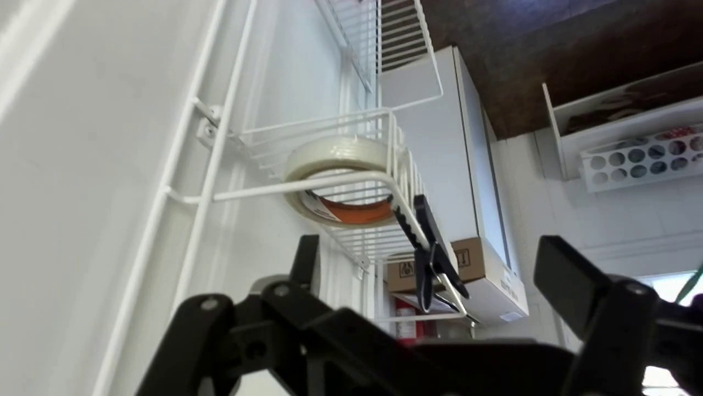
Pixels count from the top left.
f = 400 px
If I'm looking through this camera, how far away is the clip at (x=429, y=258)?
0.258 m

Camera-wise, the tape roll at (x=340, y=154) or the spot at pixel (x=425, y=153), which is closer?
The tape roll at (x=340, y=154)

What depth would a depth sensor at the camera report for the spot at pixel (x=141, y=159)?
0.227 m

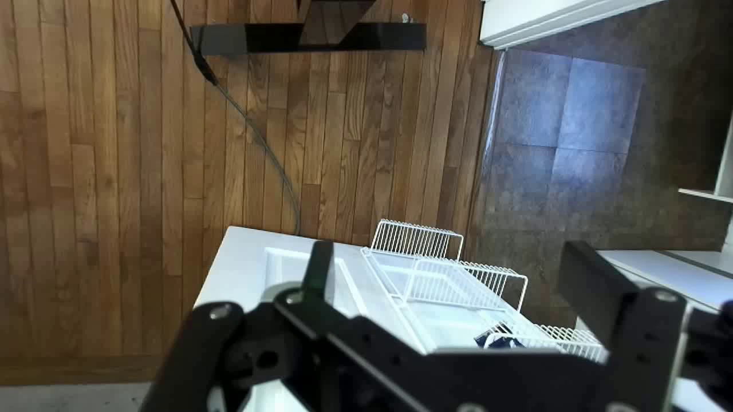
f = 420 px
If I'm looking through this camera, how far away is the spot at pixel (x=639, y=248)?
1.663 m

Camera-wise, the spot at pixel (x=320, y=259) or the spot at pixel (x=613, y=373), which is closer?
The spot at pixel (x=613, y=373)

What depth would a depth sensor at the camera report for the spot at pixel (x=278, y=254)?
1.162 m

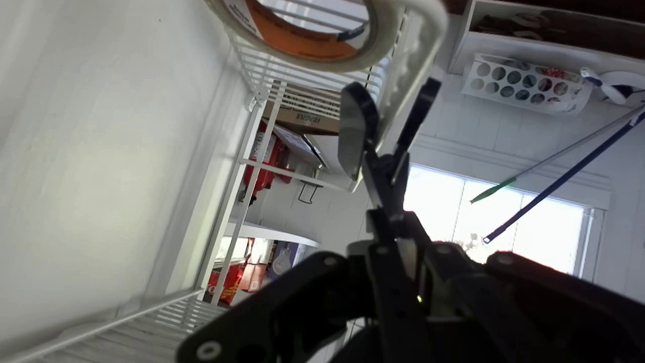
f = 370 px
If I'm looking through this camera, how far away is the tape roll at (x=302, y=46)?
0.198 m

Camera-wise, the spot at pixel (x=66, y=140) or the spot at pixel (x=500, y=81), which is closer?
The spot at pixel (x=66, y=140)

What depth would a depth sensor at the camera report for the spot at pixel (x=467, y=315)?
0.091 m

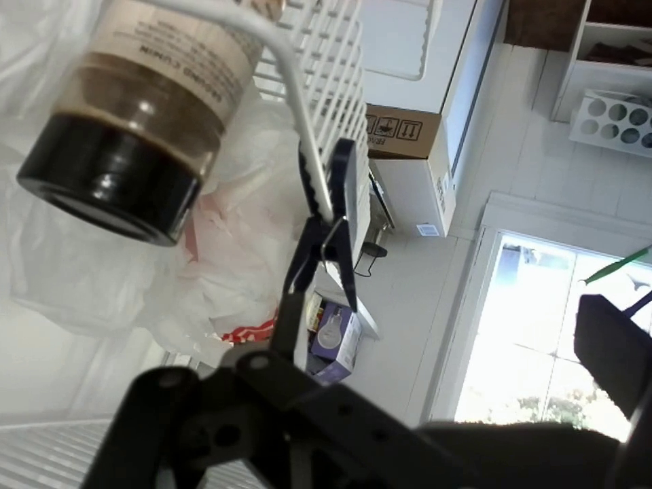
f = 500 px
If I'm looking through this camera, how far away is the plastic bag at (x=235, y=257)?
0.262 m

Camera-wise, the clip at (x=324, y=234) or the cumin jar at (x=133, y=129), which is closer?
The cumin jar

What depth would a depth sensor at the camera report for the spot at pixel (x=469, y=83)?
1.218 m

